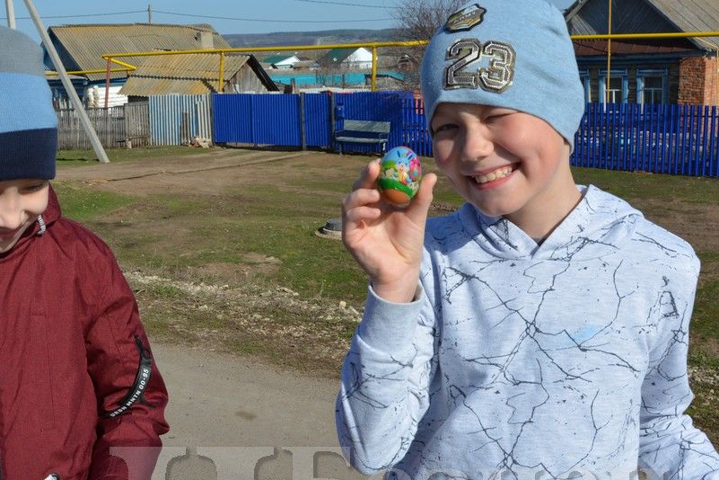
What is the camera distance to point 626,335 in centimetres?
173

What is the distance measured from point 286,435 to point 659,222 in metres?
11.4

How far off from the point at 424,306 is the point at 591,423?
357 millimetres

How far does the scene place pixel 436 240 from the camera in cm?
181

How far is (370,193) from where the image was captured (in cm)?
156

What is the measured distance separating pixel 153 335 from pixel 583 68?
27185 mm

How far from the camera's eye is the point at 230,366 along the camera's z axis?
6073 mm

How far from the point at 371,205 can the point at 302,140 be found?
2699 cm

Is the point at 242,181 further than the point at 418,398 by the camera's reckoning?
Yes

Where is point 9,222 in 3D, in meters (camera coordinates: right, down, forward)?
(-0.68, -0.03, 1.87)

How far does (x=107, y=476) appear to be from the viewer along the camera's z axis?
6.64 feet

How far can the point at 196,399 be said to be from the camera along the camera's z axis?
18.0ft

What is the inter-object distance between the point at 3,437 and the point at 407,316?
0.89 metres

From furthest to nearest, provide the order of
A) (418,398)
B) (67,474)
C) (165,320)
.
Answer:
(165,320) → (67,474) → (418,398)

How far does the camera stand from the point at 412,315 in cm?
158

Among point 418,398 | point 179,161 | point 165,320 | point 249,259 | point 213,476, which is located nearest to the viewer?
point 418,398

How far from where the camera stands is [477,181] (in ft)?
5.61

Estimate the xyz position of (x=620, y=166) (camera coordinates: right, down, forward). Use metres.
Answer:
(5.86, -1.63, 22.76)

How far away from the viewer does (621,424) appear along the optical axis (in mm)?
1755

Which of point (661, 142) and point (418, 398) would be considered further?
point (661, 142)

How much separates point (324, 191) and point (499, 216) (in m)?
17.6

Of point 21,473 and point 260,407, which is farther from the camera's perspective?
point 260,407

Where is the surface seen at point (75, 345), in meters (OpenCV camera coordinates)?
(-0.60, 0.22, 2.04)
